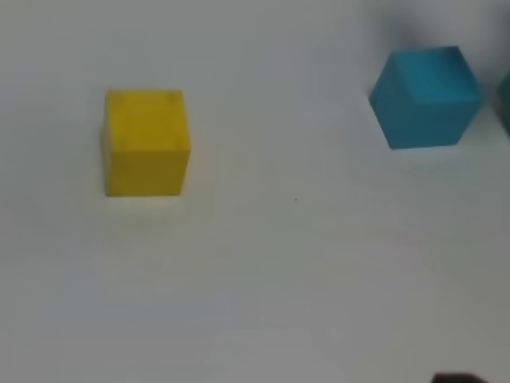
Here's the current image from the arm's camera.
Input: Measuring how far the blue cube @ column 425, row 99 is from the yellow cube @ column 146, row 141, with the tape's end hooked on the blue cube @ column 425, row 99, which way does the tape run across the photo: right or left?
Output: Left.
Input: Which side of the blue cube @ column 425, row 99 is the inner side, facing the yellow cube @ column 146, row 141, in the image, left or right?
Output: Left.
